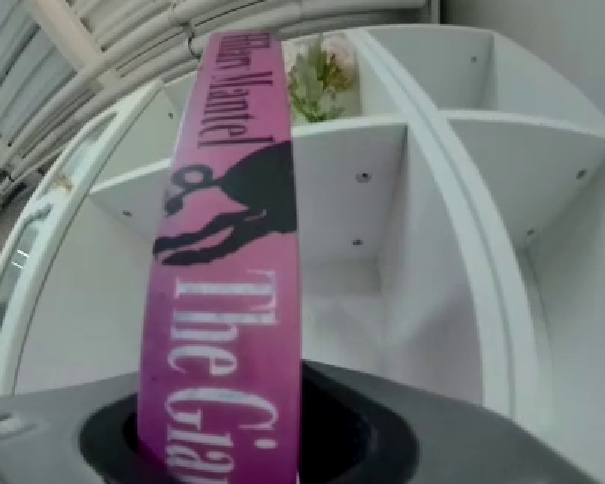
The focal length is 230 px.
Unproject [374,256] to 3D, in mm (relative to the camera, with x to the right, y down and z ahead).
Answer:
(117, 23, 372)

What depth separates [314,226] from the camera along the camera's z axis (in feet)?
1.02

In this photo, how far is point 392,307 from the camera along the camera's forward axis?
0.29m

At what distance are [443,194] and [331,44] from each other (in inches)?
13.10

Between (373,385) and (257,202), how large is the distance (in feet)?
0.23

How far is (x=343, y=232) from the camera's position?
0.32m

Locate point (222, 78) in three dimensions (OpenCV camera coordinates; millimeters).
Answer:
(-35, -80, 91)

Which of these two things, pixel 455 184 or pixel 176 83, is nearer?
pixel 455 184

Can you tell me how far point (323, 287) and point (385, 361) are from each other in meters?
0.14

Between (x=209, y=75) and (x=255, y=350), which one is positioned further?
(x=209, y=75)

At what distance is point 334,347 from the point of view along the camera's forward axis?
0.32 meters

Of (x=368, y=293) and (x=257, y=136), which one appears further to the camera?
(x=368, y=293)

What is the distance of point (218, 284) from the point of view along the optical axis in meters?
0.06

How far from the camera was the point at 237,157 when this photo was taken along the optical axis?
76mm

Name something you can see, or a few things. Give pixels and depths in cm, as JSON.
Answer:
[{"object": "pink book", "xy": [219, 355], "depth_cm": 5.2}]

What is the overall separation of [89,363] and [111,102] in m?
1.48

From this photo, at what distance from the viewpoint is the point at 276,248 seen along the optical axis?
0.216 ft

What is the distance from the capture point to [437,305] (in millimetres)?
162
